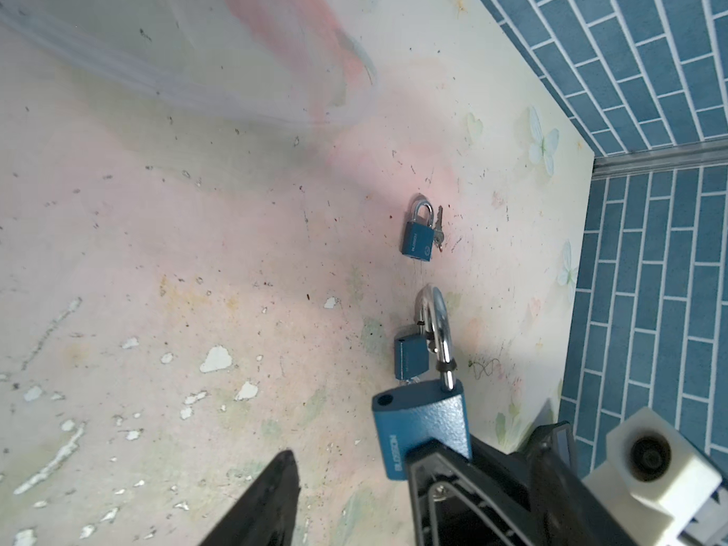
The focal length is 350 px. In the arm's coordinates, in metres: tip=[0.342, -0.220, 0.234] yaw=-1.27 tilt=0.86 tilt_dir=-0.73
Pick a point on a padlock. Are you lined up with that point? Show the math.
Padlock: at (416, 246)
Where the gripper would land, going straight down: (184, 322)
Offset right in the picture ≈ 0.214 m
Offset up in the picture ≈ 0.043 m
Picture right, in the arm's axes = (cos(yaw), sin(yaw)) = (cos(-1.27), sin(-1.27)) = (0.296, -0.955)
Picture up, in the arm's axes = (-sin(yaw), cos(yaw)) = (0.955, 0.296)
Move = offset right * picture right + offset up * picture up = 0.214 * (0.296, -0.955) + 0.043 * (0.955, 0.296) = (0.104, -0.192) m
Target = tip + move = (0.342, -0.220) + (0.104, -0.192) = (0.446, -0.412) m
Length of the move = sqrt(0.104^2 + (-0.192)^2) = 0.218 m
Lined up (within 0.02 m)? 0.218 >= 0.02, so no
